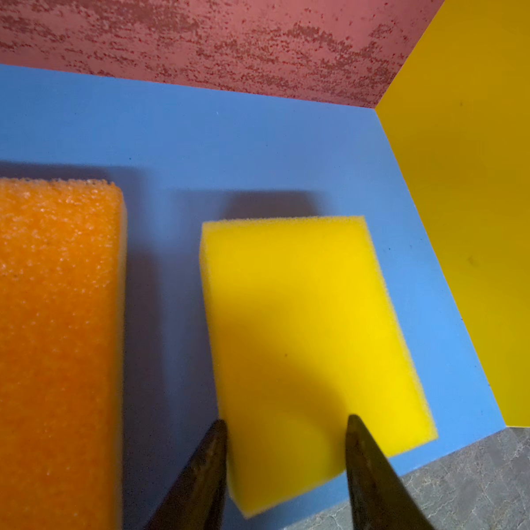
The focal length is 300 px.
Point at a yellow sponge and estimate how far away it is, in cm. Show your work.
Position in the image: (302, 330)
Edges: (214, 374), (395, 312)
Size in pixels = √((395 - 214)² + (374 - 312)²) = 191 px
Real size ≈ 7.0 cm
Depth = focal length · real size / size in pixels = 300 · 7.0 / 191 = 11.0 cm
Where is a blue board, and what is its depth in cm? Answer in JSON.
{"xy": [49, 128], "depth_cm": 13.3}
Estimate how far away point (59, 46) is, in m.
0.224
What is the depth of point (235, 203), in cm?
14.8
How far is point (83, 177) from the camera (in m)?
0.129
